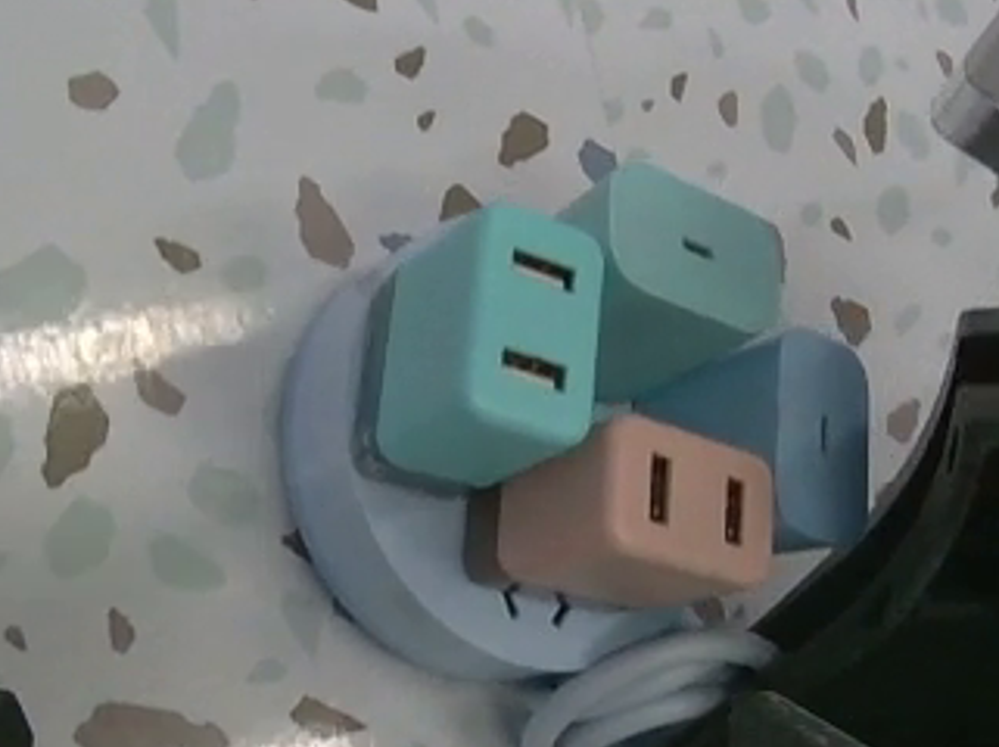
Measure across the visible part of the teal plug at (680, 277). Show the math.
Actual size ≈ 3.9 cm
Opposite edges: (658, 168), (699, 366)
Size in the image = √((699 - 658)² + (366 - 168)²) = 202 px
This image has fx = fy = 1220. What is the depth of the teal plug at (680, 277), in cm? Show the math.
Distance = focal length × actual size / size in the image = 1220 × 3.9 / 202 = 23.6 cm
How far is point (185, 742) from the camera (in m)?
0.24
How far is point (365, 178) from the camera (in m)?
0.28
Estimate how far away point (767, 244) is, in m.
0.24
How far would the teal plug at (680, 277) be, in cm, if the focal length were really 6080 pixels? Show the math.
Distance = focal length × actual size / size in the image = 6080 × 3.9 / 202 = 117.4 cm
